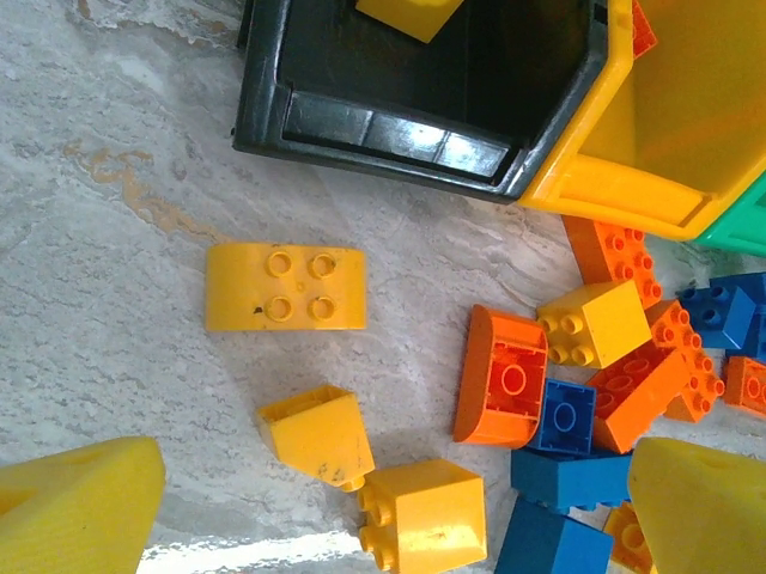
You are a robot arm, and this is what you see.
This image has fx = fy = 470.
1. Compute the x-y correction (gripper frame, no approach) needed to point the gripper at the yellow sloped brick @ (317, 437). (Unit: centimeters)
left by 2.6, then down by 4.3
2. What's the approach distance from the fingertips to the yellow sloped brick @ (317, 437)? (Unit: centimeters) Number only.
5.3
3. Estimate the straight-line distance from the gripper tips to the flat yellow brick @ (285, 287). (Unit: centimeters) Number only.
9.4
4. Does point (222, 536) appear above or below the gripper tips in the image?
below
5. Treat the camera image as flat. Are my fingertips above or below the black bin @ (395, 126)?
below
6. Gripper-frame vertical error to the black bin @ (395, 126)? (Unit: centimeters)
up by 5.1
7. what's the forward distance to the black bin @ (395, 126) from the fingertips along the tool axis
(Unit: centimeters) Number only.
11.2
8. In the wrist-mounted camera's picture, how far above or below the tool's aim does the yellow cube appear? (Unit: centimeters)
down by 7.9
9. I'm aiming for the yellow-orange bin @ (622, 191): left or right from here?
right
